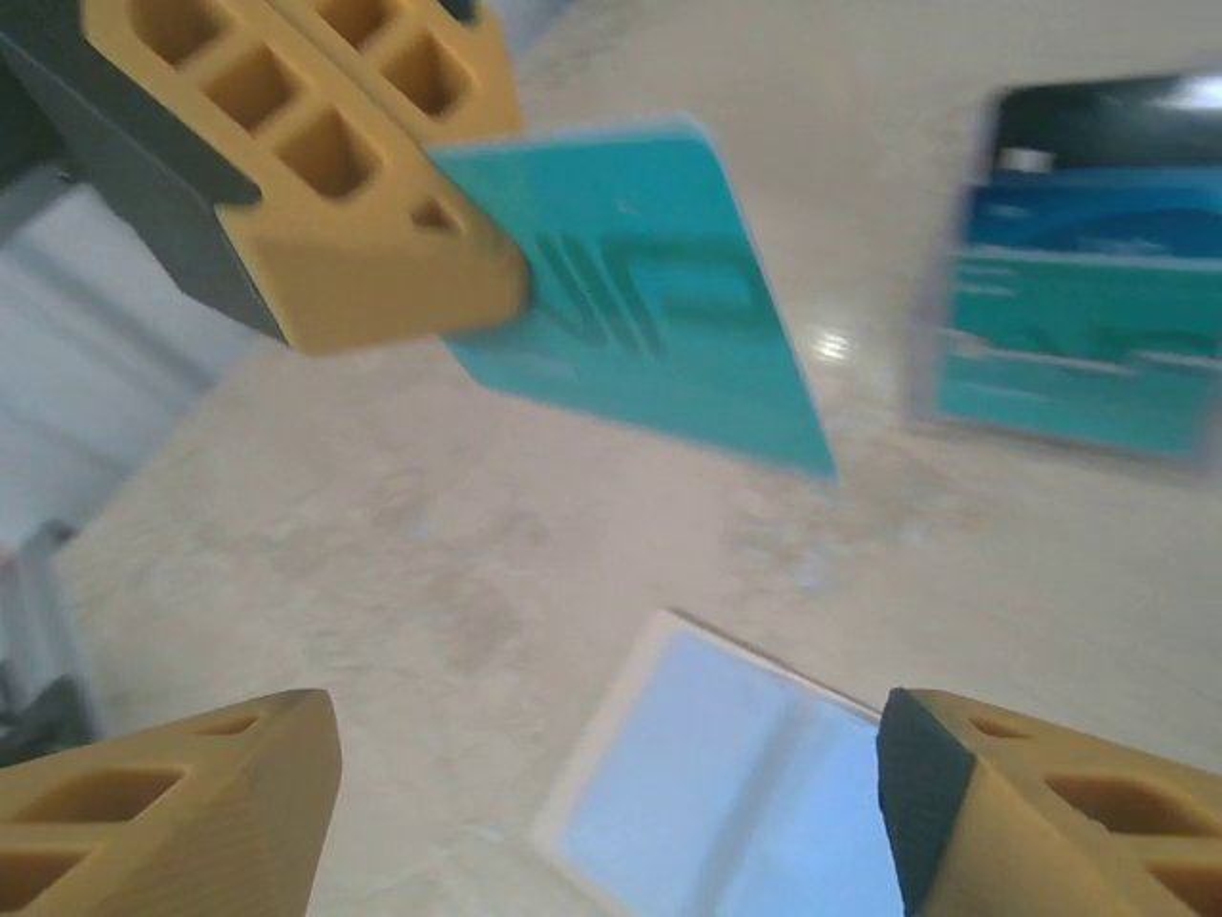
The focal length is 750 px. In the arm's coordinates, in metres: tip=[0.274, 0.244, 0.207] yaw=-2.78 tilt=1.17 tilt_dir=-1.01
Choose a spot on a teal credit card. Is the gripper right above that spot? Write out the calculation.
Teal credit card: pixel (652, 329)
Where the gripper would land: (884, 911)
Offset right in the image ≈ 0.015 m (measured in the arm's xy plane; from this camera angle, the point appears left of the landing spot)
Offset up in the image ≈ 0.046 m
Image right, in the arm's axes = (cos(yaw), sin(yaw)) = (cos(-2.78), sin(-2.78)) = (-0.935, -0.354)
Image up, in the arm's axes = (-sin(yaw), cos(yaw)) = (0.354, -0.935)
Move = offset right · image right + offset up · image up = 0.015 · (-0.935, -0.354) + 0.046 · (0.354, -0.935) = (0.002, -0.048) m
Goal = tip + move = (0.274, 0.244) + (0.002, -0.048) = (0.276, 0.196) m
Length of the move = √(0.002² + (-0.048)²) = 0.048 m
Lined up (within 0.02 m)? 0.048 ≥ 0.02, so no
